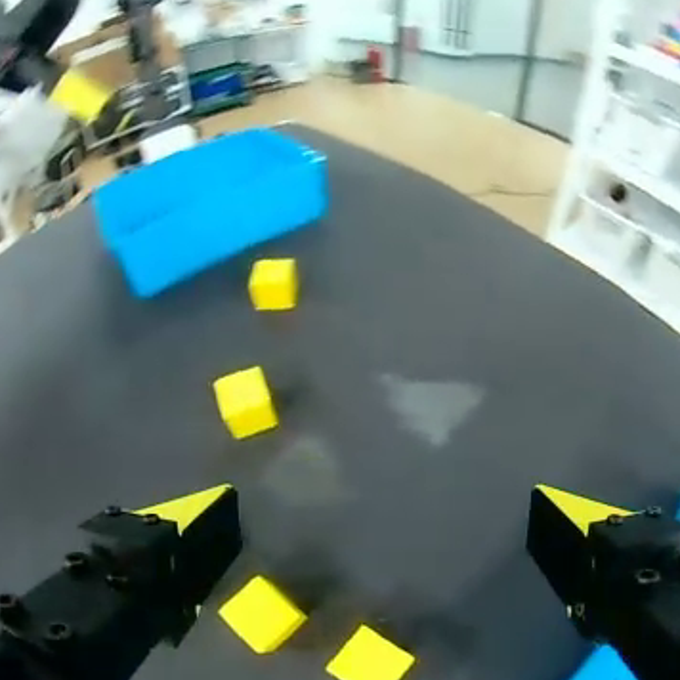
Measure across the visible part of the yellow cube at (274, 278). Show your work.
Physical size ≈ 4.3 cm
Opposite edges: (274, 258), (274, 310)
Size in the image = 310 − 258 = 52 px
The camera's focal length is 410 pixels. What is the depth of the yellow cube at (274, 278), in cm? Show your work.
Distance = focal length × physical size ÷ size in the image = 410 × 4.3 ÷ 52 = 33.9 cm
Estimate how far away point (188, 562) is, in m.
0.074
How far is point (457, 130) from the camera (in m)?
2.542
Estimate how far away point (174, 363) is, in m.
0.284
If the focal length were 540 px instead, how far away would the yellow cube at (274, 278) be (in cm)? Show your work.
Distance = focal length × physical size ÷ size in the image = 540 × 4.3 ÷ 52 = 44.7 cm
